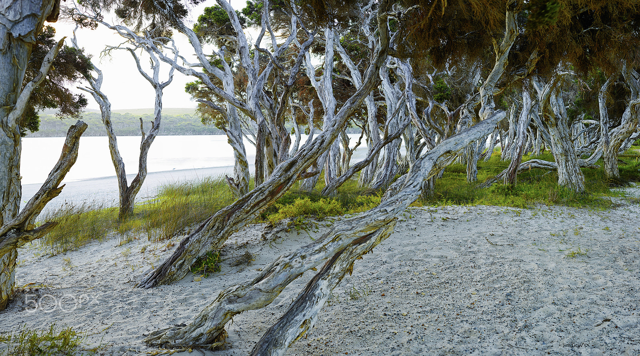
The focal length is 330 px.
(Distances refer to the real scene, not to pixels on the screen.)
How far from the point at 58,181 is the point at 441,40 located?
467 centimetres

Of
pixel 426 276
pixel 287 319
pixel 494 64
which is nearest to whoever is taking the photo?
pixel 287 319

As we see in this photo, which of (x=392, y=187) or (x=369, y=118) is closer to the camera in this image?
(x=392, y=187)

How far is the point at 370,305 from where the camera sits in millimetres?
3439

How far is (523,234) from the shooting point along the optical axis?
558 cm

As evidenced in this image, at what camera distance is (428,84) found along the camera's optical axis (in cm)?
1173

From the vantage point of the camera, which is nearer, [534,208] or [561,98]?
[534,208]

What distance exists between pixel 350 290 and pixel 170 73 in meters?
9.19

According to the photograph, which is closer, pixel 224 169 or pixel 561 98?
pixel 561 98

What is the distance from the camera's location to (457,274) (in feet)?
13.3

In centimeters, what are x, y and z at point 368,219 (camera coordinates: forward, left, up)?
(271, -40, -35)

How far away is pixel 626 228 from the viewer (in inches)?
227

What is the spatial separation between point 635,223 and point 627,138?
9.10m

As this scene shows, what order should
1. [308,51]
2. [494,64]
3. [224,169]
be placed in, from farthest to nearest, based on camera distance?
[224,169] → [308,51] → [494,64]

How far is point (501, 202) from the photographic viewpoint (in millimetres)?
7953

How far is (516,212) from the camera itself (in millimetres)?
6992

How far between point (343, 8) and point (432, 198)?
21.0 ft

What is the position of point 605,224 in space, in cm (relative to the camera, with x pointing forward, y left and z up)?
(609, -534, -87)

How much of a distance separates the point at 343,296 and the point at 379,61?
2.84 m

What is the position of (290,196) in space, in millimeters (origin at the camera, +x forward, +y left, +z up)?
(7758, 711, -439)

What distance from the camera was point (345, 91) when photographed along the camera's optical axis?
49.0 feet

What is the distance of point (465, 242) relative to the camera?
5305 millimetres

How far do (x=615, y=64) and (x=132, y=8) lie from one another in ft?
32.4
